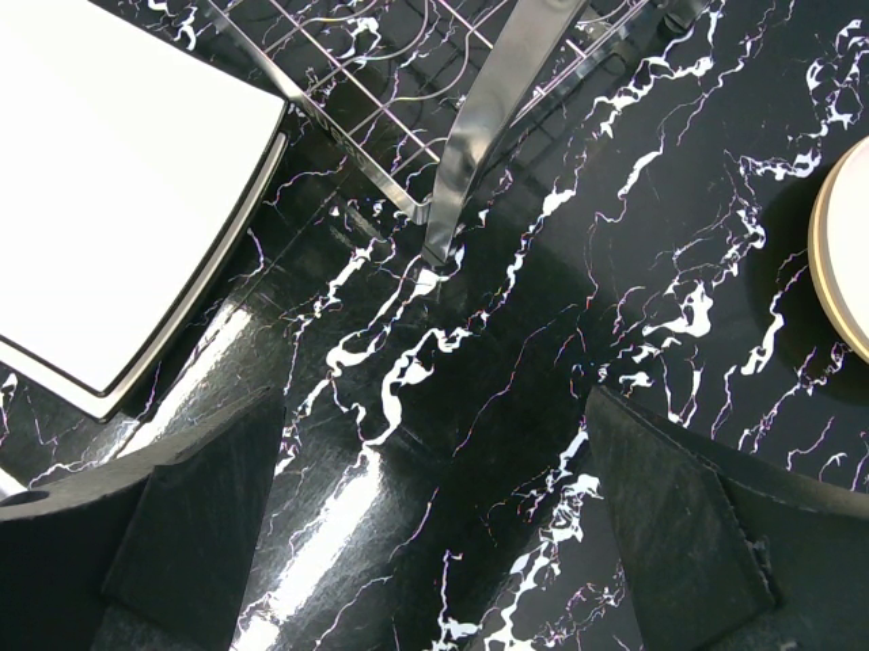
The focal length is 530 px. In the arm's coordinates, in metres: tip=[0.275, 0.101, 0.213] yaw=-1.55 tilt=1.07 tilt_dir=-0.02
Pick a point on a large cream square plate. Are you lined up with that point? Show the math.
Large cream square plate: at (110, 178)
Where the gripper would land if it went straight down: (417, 423)
Offset right in the picture ~ -0.193 m
Offset up in the picture ~ 0.150 m
Picture right, in the arm's axes = (cos(yaw), sin(yaw)) = (cos(-1.55), sin(-1.55)) = (0.021, -1.000)
Picture up, in the arm's axes = (-sin(yaw), cos(yaw)) = (1.000, 0.021)
Move = offset right * picture right + offset up * picture up = -0.193 * (0.021, -1.000) + 0.150 * (1.000, 0.021) = (0.146, 0.196) m
New position = tip + move = (0.275, 0.101) + (0.146, 0.196) = (0.421, 0.297) m
Length of the move = sqrt(0.146**2 + 0.196**2) = 0.244 m
Lined up (within 0.02 m)? 0.244 >= 0.02, so no
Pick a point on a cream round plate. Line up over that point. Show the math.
Cream round plate: at (845, 250)
Where the gripper would land if it went straight down: (417, 423)
Offset right in the picture ~ 0.285 m
Offset up in the picture ~ 0.111 m
Picture right, in the arm's axes = (cos(yaw), sin(yaw)) = (cos(-1.55), sin(-1.55)) = (0.021, -1.000)
Picture up, in the arm's axes = (-sin(yaw), cos(yaw)) = (1.000, 0.021)
Move = offset right * picture right + offset up * picture up = 0.285 * (0.021, -1.000) + 0.111 * (1.000, 0.021) = (0.117, -0.283) m
New position = tip + move = (0.275, 0.101) + (0.117, -0.283) = (0.392, -0.182) m
Length of the move = sqrt(0.117**2 + (-0.283)**2) = 0.306 m
Lined up to begin with (within 0.02 m)? 0.306 >= 0.02, so no
